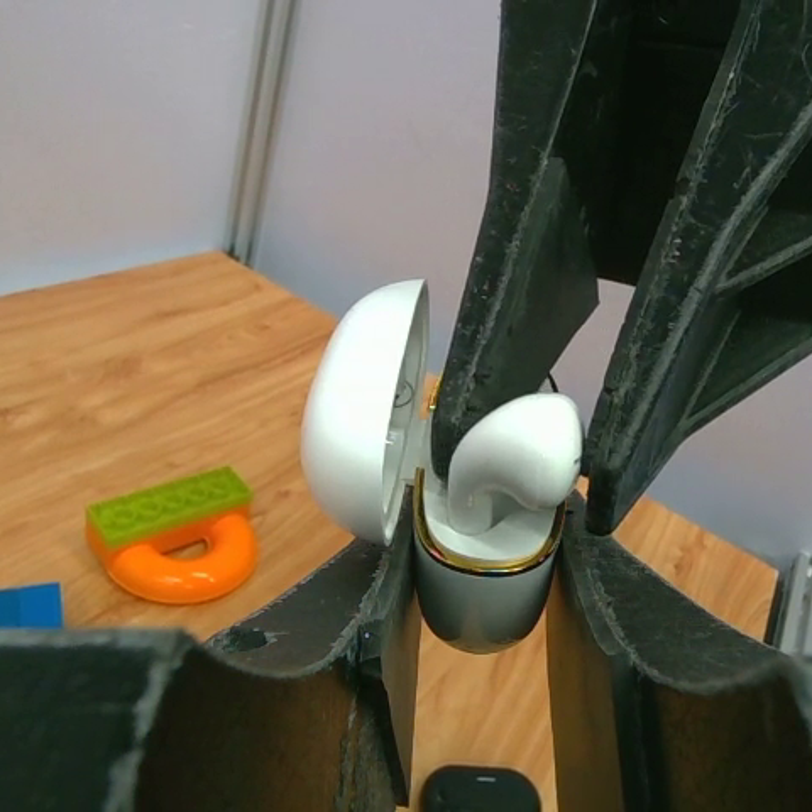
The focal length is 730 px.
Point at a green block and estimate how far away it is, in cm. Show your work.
Position in the image: (197, 498)
Edges: (95, 528), (244, 485)
Apparent span = sqrt((244 - 95)**2 + (528 - 485)**2) = 155 px
True span ~ 9.4 cm
Distance = focal length * true span / apparent span = 730 * 9.4 / 155 = 44.3 cm
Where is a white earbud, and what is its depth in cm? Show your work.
Position in the image: (521, 449)
Edges: (448, 483), (581, 438)
Apparent span = sqrt((581 - 448)**2 + (483 - 438)**2) = 140 px
True span ~ 1.9 cm
Distance = focal length * true span / apparent span = 730 * 1.9 / 140 = 9.9 cm
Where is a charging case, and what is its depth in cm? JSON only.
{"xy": [481, 574], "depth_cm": 9.9}
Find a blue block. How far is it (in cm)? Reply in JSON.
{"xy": [27, 608], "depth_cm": 37.3}
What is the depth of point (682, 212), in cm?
9.9
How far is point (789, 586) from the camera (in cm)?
68.4
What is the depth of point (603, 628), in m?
0.080
